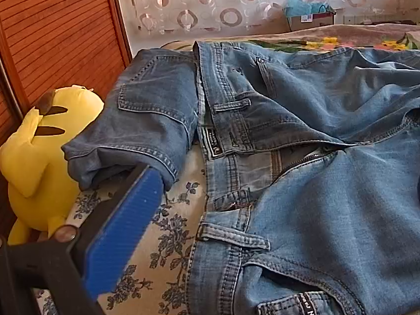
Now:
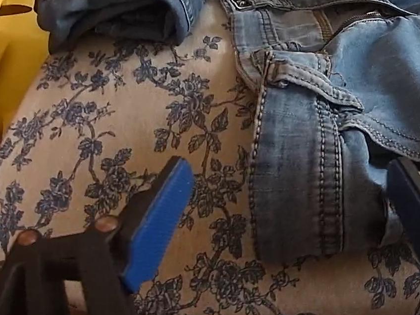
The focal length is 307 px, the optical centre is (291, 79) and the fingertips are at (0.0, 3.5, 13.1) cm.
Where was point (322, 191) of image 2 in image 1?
[221, 302]
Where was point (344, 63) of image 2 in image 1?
[270, 210]
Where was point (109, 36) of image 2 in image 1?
[120, 182]
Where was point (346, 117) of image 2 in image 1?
[251, 256]
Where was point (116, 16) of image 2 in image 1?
[122, 171]
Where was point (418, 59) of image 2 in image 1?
[337, 198]
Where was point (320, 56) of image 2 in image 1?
[242, 212]
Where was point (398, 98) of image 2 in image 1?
[306, 236]
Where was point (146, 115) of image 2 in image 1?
[145, 243]
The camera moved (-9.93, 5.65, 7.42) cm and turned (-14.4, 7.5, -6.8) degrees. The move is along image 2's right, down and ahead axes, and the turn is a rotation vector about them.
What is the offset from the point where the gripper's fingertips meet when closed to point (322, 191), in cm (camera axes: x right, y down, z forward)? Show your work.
Match in image 1: (221, 302)
Lens distortion: too large to triangulate
Depth ~ 11.8 cm
Right of the camera ~ 1.3 cm
Down from the camera ~ 4.5 cm
From the fingertips = (right, down, depth) - fingertips = (1.3, 4.5, 11.8) - (0.0, 3.5, 13.1) = (1.3, 1.0, -1.3) cm
Is that point where the fingertips would close? yes
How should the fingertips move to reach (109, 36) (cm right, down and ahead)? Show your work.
Match in image 1: (120, 182)
Lens distortion: too large to triangulate
Depth ~ 24.8 cm
Right of the camera ~ -17.0 cm
Down from the camera ~ -4.1 cm
From the fingertips = (right, down, depth) - fingertips = (-17.0, -4.1, 24.8) - (0.0, 3.5, 13.1) = (-17.0, -7.6, 11.7) cm
Is that point where the fingertips would close? no
